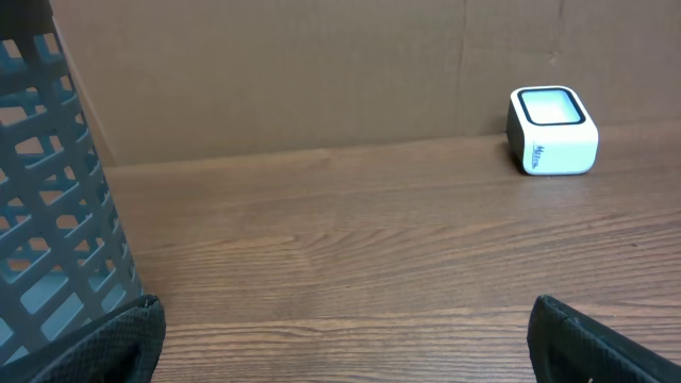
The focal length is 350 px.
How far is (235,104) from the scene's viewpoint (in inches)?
23.81

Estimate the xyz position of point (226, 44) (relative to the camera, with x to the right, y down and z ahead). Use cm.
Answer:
(-18.8, -24.0, 55.4)

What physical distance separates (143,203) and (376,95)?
0.404 meters

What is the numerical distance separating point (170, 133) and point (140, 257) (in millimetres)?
316

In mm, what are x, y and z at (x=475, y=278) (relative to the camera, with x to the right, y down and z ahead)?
(124, 80, 323)

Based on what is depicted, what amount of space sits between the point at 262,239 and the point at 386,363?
0.682 ft

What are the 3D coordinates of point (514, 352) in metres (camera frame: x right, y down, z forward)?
(0.128, 0.119, 0.256)

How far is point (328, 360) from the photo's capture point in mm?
265

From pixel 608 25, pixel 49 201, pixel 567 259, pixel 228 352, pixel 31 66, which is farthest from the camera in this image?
pixel 608 25

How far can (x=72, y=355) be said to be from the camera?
6.5 cm

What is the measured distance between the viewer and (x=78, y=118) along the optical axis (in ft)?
0.683

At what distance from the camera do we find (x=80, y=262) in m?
0.214

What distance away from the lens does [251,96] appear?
59.6 centimetres

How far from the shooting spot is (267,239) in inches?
15.91

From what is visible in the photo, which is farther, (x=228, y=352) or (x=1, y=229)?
(x=228, y=352)

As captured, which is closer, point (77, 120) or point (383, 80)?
point (77, 120)

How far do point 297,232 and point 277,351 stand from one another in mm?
157

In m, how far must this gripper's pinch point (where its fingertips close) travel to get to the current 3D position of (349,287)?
0.239

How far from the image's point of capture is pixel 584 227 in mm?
369

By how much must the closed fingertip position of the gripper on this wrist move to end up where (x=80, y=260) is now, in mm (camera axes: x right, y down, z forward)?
(-163, 8, 118)

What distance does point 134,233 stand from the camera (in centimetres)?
44.3

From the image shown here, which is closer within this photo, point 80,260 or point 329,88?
point 80,260

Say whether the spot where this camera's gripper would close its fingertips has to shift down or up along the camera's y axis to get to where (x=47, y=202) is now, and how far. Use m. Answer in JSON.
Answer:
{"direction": "up", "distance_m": 0.028}

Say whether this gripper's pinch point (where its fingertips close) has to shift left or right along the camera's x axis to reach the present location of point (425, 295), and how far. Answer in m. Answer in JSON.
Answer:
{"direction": "right", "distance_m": 0.075}

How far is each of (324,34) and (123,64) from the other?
34.6 centimetres

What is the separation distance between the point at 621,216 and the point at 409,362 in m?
0.304

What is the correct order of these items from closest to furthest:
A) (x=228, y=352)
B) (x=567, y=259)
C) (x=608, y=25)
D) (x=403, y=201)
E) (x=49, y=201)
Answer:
(x=49, y=201) < (x=228, y=352) < (x=567, y=259) < (x=403, y=201) < (x=608, y=25)
